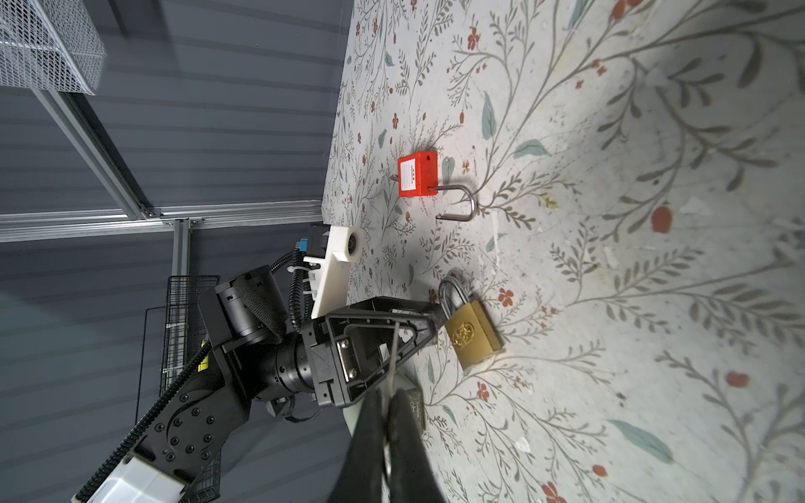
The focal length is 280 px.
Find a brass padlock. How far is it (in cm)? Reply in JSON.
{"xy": [473, 338], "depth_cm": 21.9}
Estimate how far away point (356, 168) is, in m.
0.50
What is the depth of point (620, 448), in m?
0.14
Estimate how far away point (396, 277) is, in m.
0.39
